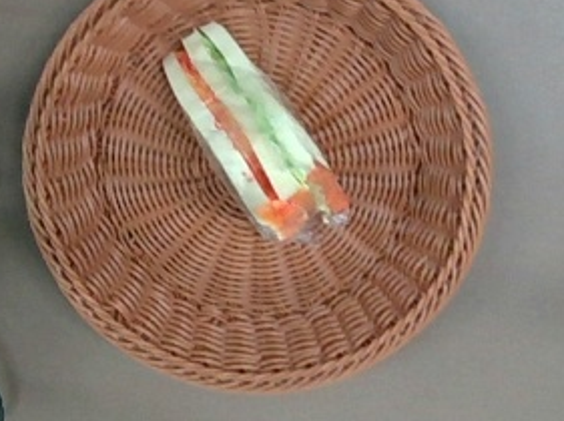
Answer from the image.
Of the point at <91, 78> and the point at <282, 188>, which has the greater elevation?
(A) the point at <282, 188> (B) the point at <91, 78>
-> (A)
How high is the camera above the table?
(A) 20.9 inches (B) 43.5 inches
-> (A)
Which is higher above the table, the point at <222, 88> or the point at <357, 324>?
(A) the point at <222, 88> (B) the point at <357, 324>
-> (A)
